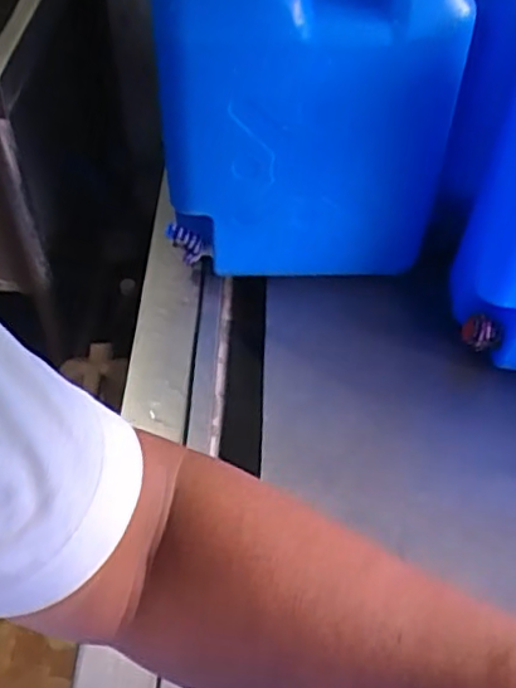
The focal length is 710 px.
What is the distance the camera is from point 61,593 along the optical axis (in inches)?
10.79

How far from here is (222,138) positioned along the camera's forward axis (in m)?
0.78

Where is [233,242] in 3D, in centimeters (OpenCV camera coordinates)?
(-3.2, -13.2, 91.8)

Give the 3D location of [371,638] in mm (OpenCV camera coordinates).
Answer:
(45, 116, 285)

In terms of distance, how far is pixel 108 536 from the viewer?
0.28 metres

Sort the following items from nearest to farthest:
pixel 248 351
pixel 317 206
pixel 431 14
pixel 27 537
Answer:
1. pixel 27 537
2. pixel 431 14
3. pixel 317 206
4. pixel 248 351

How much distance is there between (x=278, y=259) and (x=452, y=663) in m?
0.70

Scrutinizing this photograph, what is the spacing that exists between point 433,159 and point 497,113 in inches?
3.60

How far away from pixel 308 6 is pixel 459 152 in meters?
0.24

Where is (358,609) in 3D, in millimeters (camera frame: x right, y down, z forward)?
(40, 107, 290)

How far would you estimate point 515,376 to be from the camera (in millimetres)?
883

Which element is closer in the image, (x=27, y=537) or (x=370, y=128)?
(x=27, y=537)

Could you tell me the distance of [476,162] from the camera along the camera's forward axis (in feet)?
2.66

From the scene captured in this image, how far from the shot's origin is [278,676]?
11.75 inches

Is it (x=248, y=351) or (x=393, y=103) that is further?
(x=248, y=351)

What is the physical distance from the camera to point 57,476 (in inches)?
10.13

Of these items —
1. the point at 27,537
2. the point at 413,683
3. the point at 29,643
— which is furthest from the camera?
the point at 29,643

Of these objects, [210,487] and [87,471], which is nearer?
[87,471]

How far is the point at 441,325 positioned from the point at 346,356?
0.13m

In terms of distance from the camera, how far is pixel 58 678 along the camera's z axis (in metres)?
1.26

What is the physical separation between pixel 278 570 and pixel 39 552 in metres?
0.10

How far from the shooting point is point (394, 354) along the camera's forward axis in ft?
2.95
